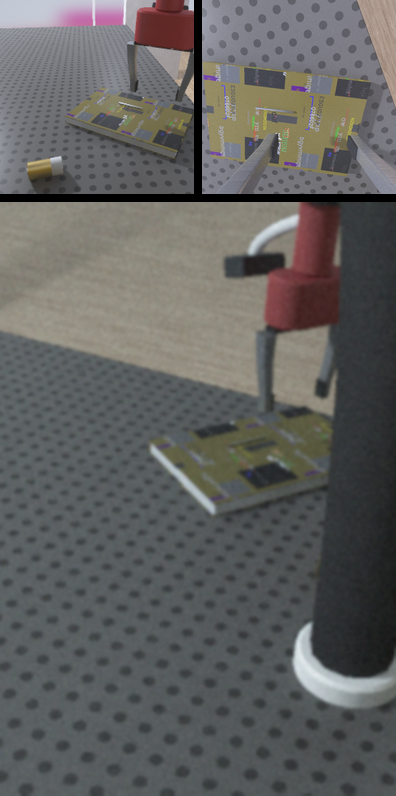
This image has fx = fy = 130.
From the look of it, the spot at (282, 164) is 8.1 inches from the camera.
From the look of it, the spot at (229, 170) is 9.4 inches from the camera.
From the look of it, the spot at (263, 136) is 7.7 inches from the camera.
From the look of it, the book located at (297, 131) is 7.5 inches from the camera.
